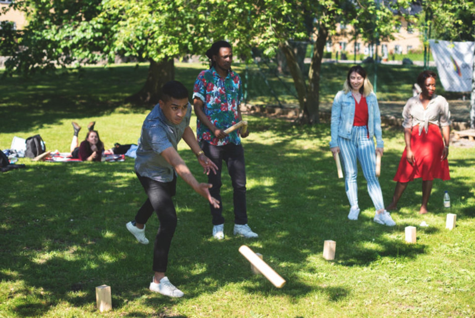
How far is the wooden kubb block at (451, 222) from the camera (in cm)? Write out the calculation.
Opposite edges: (451, 213), (449, 230)
Real size ≈ 20.2 cm
Apparent size = √((451 - 449)² + (230 - 213)²) = 17 px
Focal length ≈ 530 px
Depth = focal length · real size / apparent size = 530 · 20.2 / 17 = 629.8 cm
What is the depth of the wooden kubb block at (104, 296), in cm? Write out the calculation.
Opposite edges: (102, 284), (104, 312)
Real size ≈ 21.7 cm
Apparent size = √((104 - 102)² + (312 - 284)²) = 28 px
Depth = focal length · real size / apparent size = 530 · 21.7 / 28 = 410.8 cm
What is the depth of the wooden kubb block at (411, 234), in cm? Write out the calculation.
Opposite edges: (410, 225), (410, 243)
Real size ≈ 19.4 cm
Apparent size = 243 - 225 = 18 px
Depth = focal length · real size / apparent size = 530 · 19.4 / 18 = 571.2 cm
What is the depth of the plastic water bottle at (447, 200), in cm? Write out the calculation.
Opposite edges: (446, 190), (447, 208)
Real size ≈ 24.0 cm
Apparent size = √((447 - 446)² + (208 - 190)²) = 18 px
Depth = focal length · real size / apparent size = 530 · 24.0 / 18 = 706.7 cm
